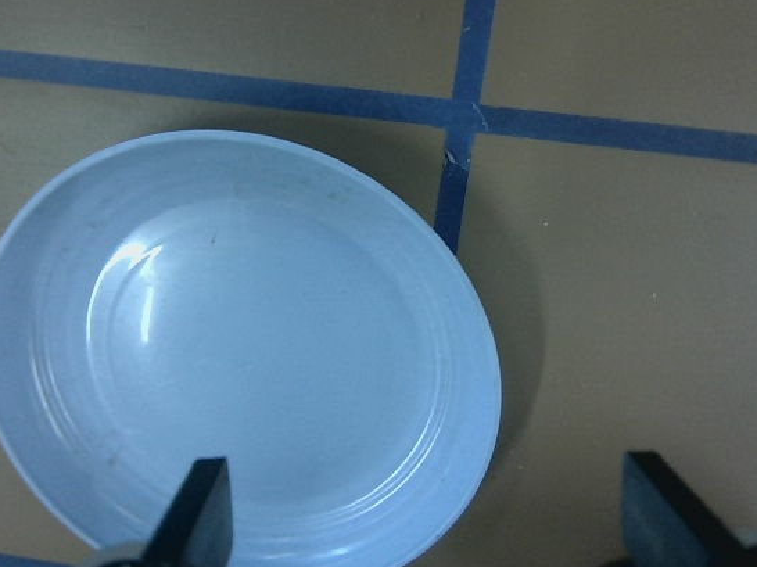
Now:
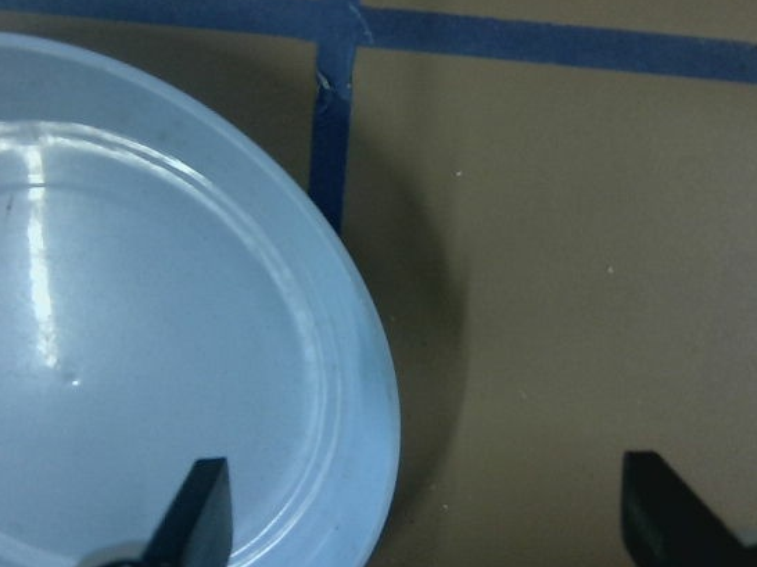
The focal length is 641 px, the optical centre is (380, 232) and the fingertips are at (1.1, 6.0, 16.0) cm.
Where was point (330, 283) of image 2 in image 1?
[449, 300]
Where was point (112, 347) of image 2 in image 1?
[280, 342]
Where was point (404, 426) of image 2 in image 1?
[502, 408]
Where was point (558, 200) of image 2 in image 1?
[617, 244]
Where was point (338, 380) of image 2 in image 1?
[449, 371]
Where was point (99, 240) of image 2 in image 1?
[277, 266]
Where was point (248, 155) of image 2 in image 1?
[396, 208]
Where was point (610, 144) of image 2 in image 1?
[658, 205]
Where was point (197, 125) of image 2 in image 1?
[359, 187]
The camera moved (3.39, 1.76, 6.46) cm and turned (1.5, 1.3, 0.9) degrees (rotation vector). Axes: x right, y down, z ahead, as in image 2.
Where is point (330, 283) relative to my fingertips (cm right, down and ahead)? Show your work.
Match in image 1: (449, 300)
Lens distortion: small
With the camera's turn undone = (449, 300) rotated by (-1.5, -1.3, -0.9) degrees = (436, 316)
Shift in x = 436 − 330 = 106 px
Pixels from centre = 436 − 380 = 56 px
Depth = (focal length × move right − pixels from centre × move ahead) / shift = (641 × 3.39 − 56 × 6.46) / 106 = (2172.99 − 361.76) / 106 = 1811.23 / 106 = 17.1 cm
Right of the camera = (x − centre x) × depth / focal length = (330 − 380) × 17.1 / 641 = -1.3 cm
Down from the camera = (y − centre y) × depth / focal length = (283 − 232) × 17.1 / 641 = 1.4 cm
From the fingertips = (right, down, depth) − fingertips = (-1.3, 1.4, 17.1) − (1.1, 6.0, 16.0) = (-2.4, -4.6, 1.1) cm
Between the fingers? no
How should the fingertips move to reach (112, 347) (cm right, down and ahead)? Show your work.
Match in image 1: (280, 342)
Lens distortion: small
With the camera's turn undone = (280, 342) rotated by (-1.5, -1.3, -0.9) degrees = (266, 361)
Shift in x = 266 − 112 = 154 px
Pixels from centre = 266 − 380 = -114 px
Depth = (focal length × move right − pixels from centre × move ahead) / shift = (641 × 3.39 − (-114) × 6.46) / 154 = (2172.99 − (-736.44)) / 154 = 2909.43 / 154 = 18.9 cm
Right of the camera = (x − centre x) × depth / focal length = (112 − 380) × 18.9 / 641 = -7.9 cm
Down from the camera = (y − centre y) × depth / focal length = (347 − 232) × 18.9 / 641 = 3.4 cm
From the fingertips = (right, down, depth) − fingertips = (-7.9, 3.4, 18.9) − (1.1, 6.0, 16.0) = (-9.0, -2.6, 2.9) cm
Between the fingers? no
